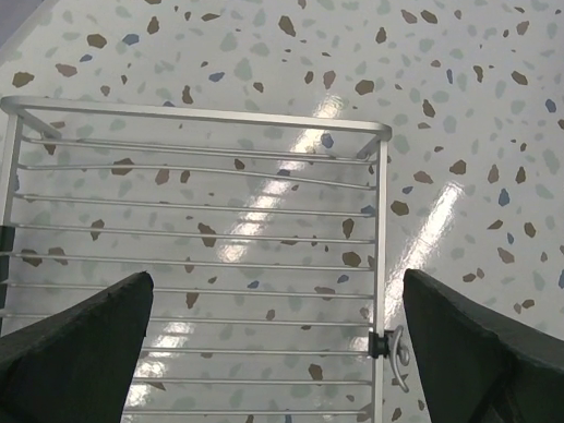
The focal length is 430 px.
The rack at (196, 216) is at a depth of 15.9 inches.
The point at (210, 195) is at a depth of 16.1 inches.
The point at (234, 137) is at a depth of 16.4 inches.
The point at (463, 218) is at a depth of 16.7 inches.
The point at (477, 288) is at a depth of 16.3 inches.
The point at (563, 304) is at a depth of 16.4 inches.
